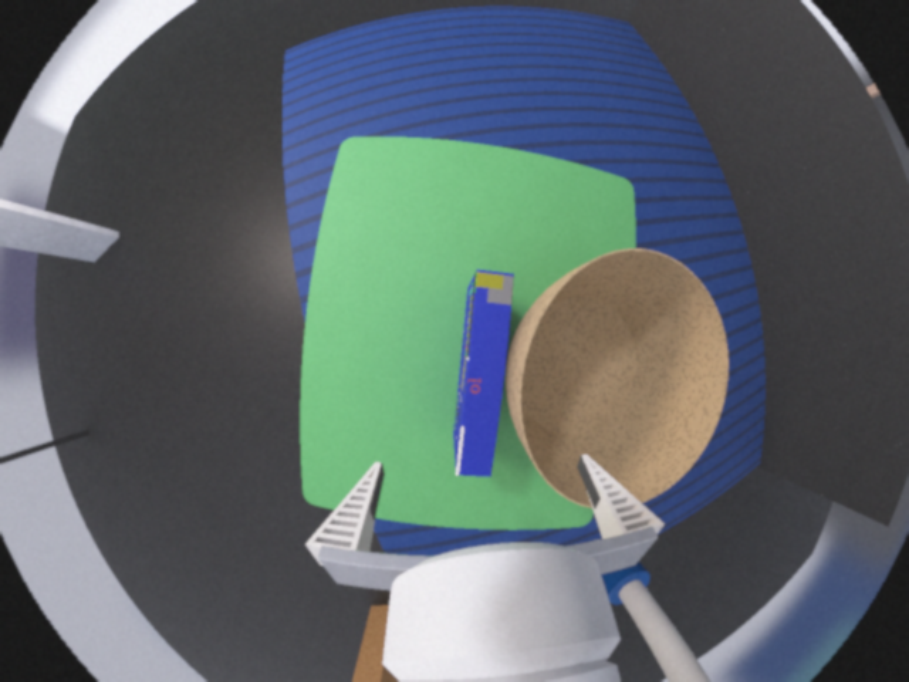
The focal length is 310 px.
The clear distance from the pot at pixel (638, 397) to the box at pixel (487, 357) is 5mm.
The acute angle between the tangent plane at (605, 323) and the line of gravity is 90 deg.
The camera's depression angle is 87 deg.
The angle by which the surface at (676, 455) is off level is 88 deg.
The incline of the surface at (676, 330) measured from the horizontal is 81 deg.
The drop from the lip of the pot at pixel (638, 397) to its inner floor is 139mm.
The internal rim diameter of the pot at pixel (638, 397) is 224mm.
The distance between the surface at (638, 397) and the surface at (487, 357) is 242mm.
